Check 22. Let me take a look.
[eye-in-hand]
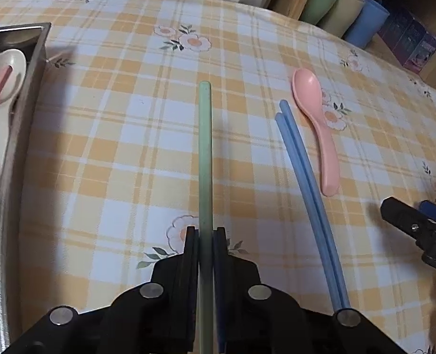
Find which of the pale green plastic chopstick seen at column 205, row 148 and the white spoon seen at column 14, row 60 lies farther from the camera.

white spoon

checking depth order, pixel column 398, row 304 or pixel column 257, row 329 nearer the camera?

pixel column 257, row 329

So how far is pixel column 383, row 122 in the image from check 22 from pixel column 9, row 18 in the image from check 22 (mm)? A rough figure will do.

509

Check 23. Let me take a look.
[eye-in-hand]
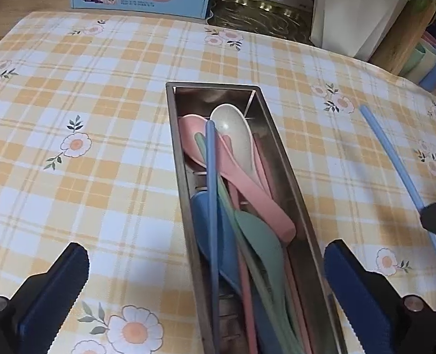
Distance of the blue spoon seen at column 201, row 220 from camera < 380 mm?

yes

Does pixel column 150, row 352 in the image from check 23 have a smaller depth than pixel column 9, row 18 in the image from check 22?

yes

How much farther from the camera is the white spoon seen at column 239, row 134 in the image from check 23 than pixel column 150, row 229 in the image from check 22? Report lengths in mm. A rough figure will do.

104

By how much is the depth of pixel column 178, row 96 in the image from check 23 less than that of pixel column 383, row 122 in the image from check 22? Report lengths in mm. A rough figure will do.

58

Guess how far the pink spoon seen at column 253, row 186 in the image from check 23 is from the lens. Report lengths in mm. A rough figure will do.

234

